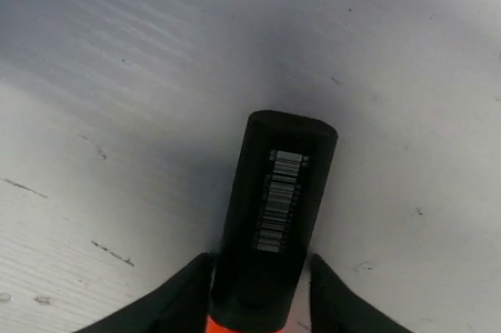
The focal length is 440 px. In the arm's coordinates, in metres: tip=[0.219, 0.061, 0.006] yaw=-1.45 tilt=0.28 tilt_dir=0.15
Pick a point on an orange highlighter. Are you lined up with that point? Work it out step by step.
Orange highlighter: at (274, 203)
Where the gripper would land: (258, 263)
Error right in the picture: about 0.006 m
Error up in the picture: about 0.035 m
Picture right, in the arm's axes = (cos(yaw), sin(yaw)) = (cos(-1.45), sin(-1.45)) = (0.121, -0.993)
Picture up, in the arm's axes = (-sin(yaw), cos(yaw)) = (0.993, 0.121)
Move = error right * picture right + error up * picture up = 0.006 * (0.121, -0.993) + 0.035 * (0.993, 0.121) = (0.035, -0.002) m
Goal = tip + move = (0.219, 0.061) + (0.035, -0.002) = (0.254, 0.059) m
Length of the move = sqrt(0.035^2 + (-0.002)^2) = 0.035 m
Lined up (within 0.02 m)? 0.035 >= 0.02, so no
